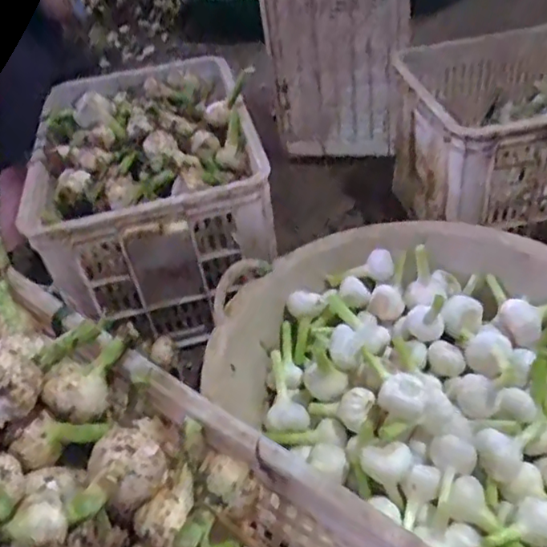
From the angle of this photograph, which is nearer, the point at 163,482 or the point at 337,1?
the point at 163,482

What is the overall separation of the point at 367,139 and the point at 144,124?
52.3 centimetres

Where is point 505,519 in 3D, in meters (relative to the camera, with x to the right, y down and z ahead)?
(0.246, 0.261, 0.613)

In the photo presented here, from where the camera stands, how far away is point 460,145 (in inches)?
32.51

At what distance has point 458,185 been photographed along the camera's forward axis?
0.88m

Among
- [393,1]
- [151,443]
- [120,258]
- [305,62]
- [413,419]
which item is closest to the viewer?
[151,443]

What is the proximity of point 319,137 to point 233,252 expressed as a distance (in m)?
0.49

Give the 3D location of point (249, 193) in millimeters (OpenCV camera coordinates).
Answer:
(-33, -107, 775)

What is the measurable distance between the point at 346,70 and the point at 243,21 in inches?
24.68

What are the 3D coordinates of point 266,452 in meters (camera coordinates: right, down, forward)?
(-0.005, 0.137, 0.443)

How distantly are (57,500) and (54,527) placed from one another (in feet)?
0.06

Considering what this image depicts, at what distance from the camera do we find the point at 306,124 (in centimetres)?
123.4

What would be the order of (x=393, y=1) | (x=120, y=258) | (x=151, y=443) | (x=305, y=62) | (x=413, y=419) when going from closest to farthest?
(x=151, y=443), (x=413, y=419), (x=120, y=258), (x=393, y=1), (x=305, y=62)

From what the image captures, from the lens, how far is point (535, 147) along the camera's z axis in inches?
32.86

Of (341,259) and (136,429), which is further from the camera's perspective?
(341,259)

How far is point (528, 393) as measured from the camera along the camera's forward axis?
69.8 cm

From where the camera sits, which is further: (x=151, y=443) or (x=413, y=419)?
(x=413, y=419)

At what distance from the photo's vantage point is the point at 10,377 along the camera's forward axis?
0.42 m

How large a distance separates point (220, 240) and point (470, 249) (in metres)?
0.36

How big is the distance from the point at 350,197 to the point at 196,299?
1.450ft

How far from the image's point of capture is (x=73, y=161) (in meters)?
0.89

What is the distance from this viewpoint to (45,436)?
0.45 metres

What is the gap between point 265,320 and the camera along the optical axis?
0.80 metres
